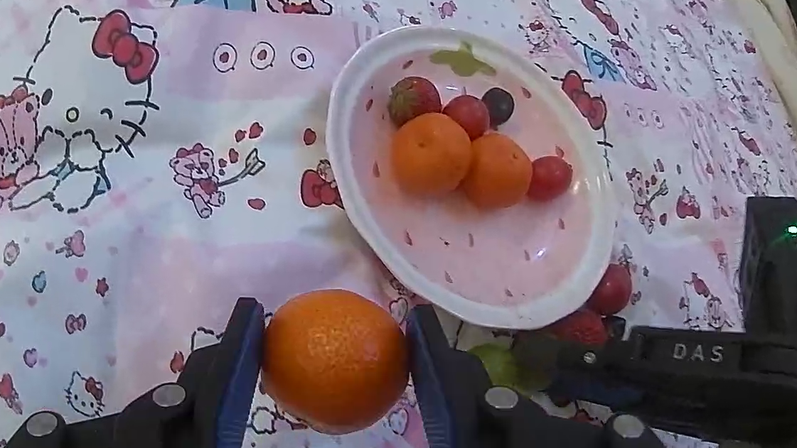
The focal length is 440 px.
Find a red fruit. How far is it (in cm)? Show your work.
Location: (466, 111)
Opposite edges: (453, 98), (487, 131)
Span in pixels = sqrt((487 - 453)**2 + (131 - 98)**2) = 47 px
Actual span ~ 2.8 cm
Depth = focal length * actual span / span in pixels = 440 * 2.8 / 47 = 26.2 cm
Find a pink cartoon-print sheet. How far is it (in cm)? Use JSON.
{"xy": [87, 149], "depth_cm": 19.7}
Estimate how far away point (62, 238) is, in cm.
15.8
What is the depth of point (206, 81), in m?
0.23
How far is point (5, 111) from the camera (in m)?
0.18
